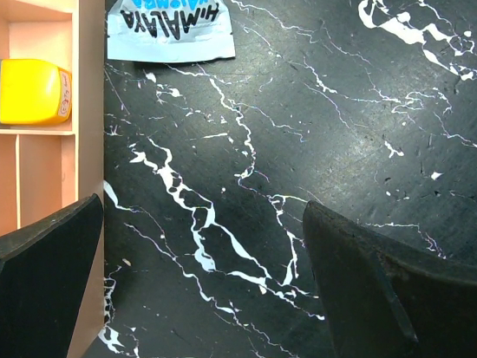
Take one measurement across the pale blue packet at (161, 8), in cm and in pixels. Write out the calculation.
Physical span ~ 8.1 cm
Edges: (111, 8), (226, 8)
Span in the image = 226 - 111 = 115 px
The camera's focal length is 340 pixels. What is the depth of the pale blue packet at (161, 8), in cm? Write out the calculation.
Distance from the camera = focal length * physical span / span in the image = 340 * 8.1 / 115 = 23.9 cm
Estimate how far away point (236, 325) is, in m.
0.266
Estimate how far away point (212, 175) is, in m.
0.259
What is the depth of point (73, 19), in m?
0.220
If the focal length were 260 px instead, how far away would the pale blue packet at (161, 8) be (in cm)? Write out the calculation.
Distance from the camera = focal length * physical span / span in the image = 260 * 8.1 / 115 = 18.3 cm
